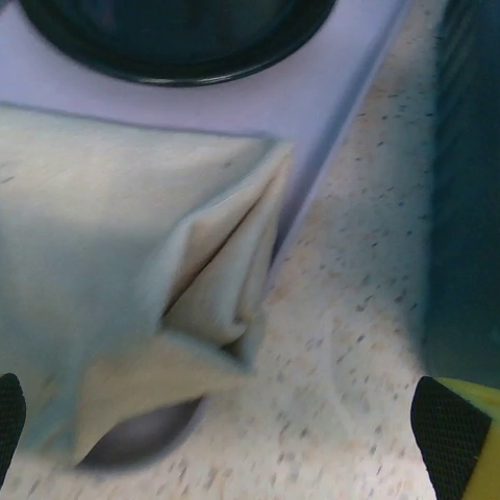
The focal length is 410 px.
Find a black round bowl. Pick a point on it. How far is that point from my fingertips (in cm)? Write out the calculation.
Where the fingertips would meet: at (216, 398), depth ≈ 9.3 cm
Black round bowl: at (154, 42), depth ≈ 16.9 cm
Forward = object depth - fingertip depth = 16.9 - 9.3 = 7.6 cm
Right of the fingertips ≈ -2.5 cm
Down from the fingertips ≈ -12.1 cm
Total distance = √(forward² + right² + down²) = √(7.6² + (-2.5)² + (-12.1)²) = 14.5 cm
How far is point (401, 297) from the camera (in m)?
0.155
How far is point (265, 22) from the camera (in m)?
0.180
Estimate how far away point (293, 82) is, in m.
0.182
